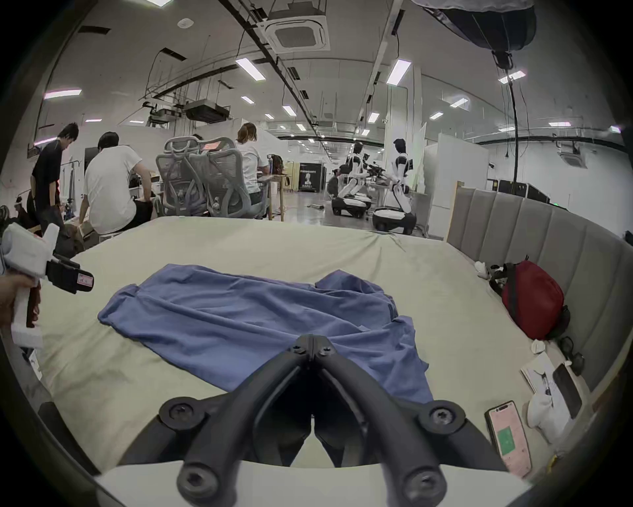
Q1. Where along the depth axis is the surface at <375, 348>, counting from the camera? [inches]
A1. about 10.3 in

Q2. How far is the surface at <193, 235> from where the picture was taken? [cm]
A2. about 75.4 cm

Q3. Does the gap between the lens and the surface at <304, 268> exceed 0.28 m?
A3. yes

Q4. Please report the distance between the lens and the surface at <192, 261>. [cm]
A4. about 52.5 cm

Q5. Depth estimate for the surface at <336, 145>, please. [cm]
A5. about 672.8 cm

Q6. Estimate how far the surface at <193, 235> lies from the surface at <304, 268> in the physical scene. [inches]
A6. about 23.2 in

